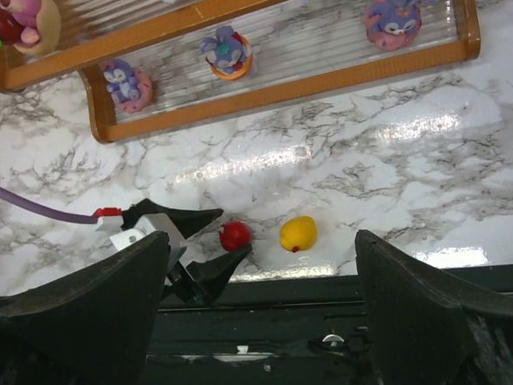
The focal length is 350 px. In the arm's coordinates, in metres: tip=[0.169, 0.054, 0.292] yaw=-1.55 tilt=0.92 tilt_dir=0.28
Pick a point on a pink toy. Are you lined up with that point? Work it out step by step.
Pink toy: at (393, 22)
Spot straight below the gripper: (343, 209)
Error right in the picture ~ 0.059 m
Error up in the picture ~ 0.184 m
Picture right, in the arm's axes = (cos(yaw), sin(yaw)) = (cos(-1.55), sin(-1.55)) = (0.021, -1.000)
Picture up, in the arm's axes = (-sin(yaw), cos(yaw)) = (1.000, 0.021)
Move = error right * picture right + error up * picture up = 0.059 * (0.021, -1.000) + 0.184 * (1.000, 0.021) = (0.185, -0.055) m
Goal = tip + move = (0.169, 0.054) + (0.185, -0.055) = (0.354, -0.001) m
Length of the move = sqrt(0.185**2 + (-0.055)**2) = 0.193 m
Lined up (within 0.02 m)? 0.193 >= 0.02, so no
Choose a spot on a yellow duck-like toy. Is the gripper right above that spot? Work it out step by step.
Yellow duck-like toy: at (298, 234)
Spot straight below the gripper: (343, 209)
Error right in the picture ~ -0.044 m
Error up in the picture ~ -0.024 m
Picture right, in the arm's axes = (cos(yaw), sin(yaw)) = (cos(-1.55), sin(-1.55)) = (0.021, -1.000)
Picture up, in the arm's axes = (-sin(yaw), cos(yaw)) = (1.000, 0.021)
Move = error right * picture right + error up * picture up = -0.044 * (0.021, -1.000) + (-0.024) * (1.000, 0.021) = (-0.025, 0.043) m
Goal = tip + move = (0.169, 0.054) + (-0.025, 0.043) = (0.144, 0.097) m
Length of the move = sqrt((-0.025)**2 + 0.043**2) = 0.050 m
Lined up (within 0.02 m)? 0.050 >= 0.02, so no
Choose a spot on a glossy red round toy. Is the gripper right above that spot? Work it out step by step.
Glossy red round toy: at (235, 234)
Spot straight below the gripper: (343, 209)
Error right in the picture ~ -0.123 m
Error up in the picture ~ -0.028 m
Picture right, in the arm's axes = (cos(yaw), sin(yaw)) = (cos(-1.55), sin(-1.55)) = (0.021, -1.000)
Picture up, in the arm's axes = (-sin(yaw), cos(yaw)) = (1.000, 0.021)
Move = error right * picture right + error up * picture up = -0.123 * (0.021, -1.000) + (-0.028) * (1.000, 0.021) = (-0.031, 0.122) m
Goal = tip + move = (0.169, 0.054) + (-0.031, 0.122) = (0.138, 0.176) m
Length of the move = sqrt((-0.031)**2 + 0.122**2) = 0.126 m
Lined up (within 0.02 m)? 0.126 >= 0.02, so no
